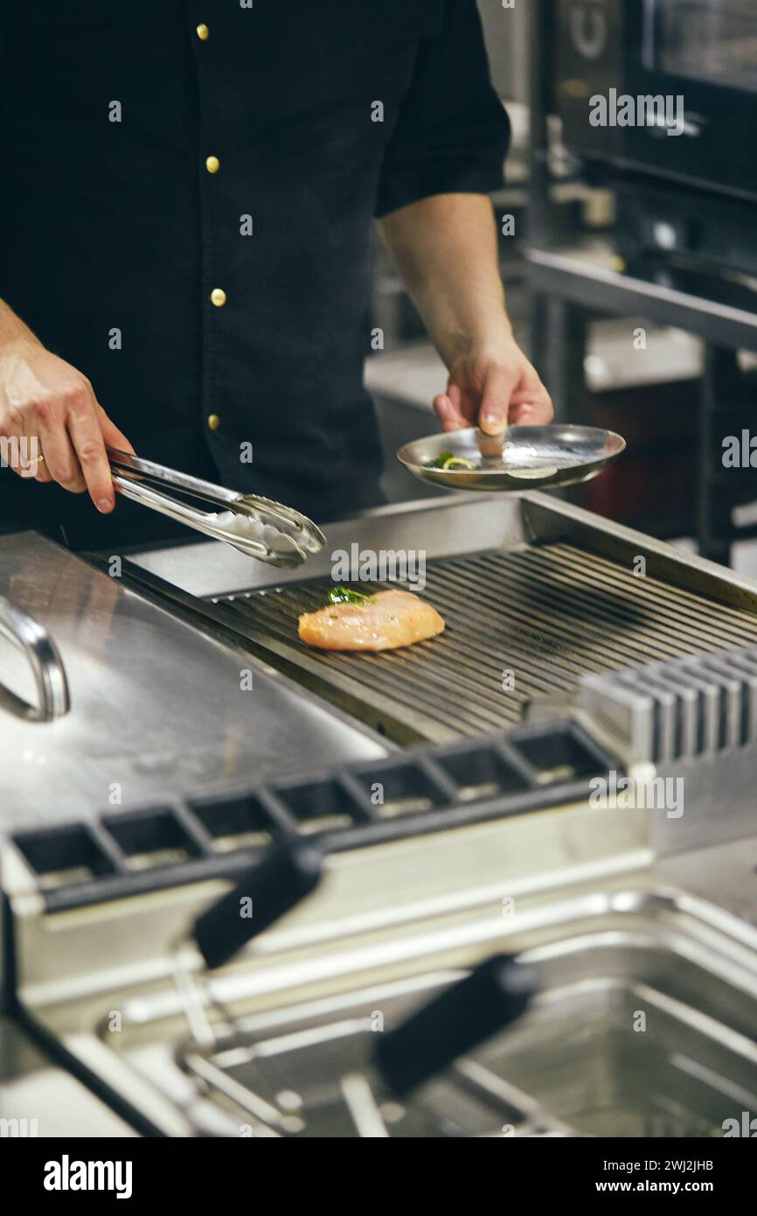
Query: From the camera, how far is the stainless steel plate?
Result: 8.8 feet
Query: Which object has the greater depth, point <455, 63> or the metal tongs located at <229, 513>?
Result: point <455, 63>
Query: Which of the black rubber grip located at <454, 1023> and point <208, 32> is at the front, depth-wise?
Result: the black rubber grip located at <454, 1023>
